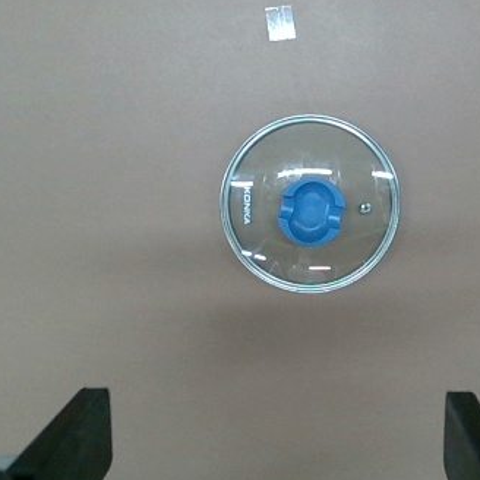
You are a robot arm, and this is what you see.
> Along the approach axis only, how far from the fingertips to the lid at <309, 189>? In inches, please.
The lid at <309, 189> is 14.3 inches ahead.
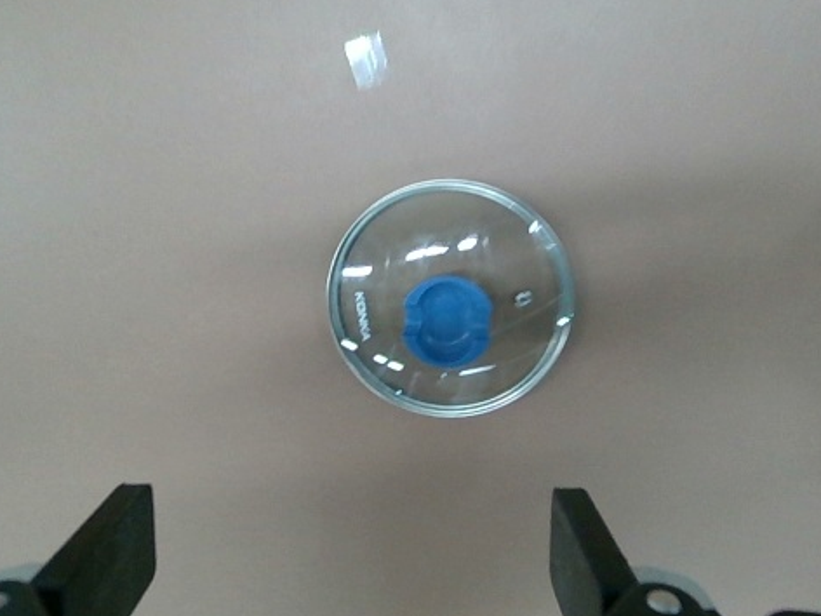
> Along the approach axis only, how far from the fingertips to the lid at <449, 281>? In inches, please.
The lid at <449, 281> is 11.0 inches ahead.
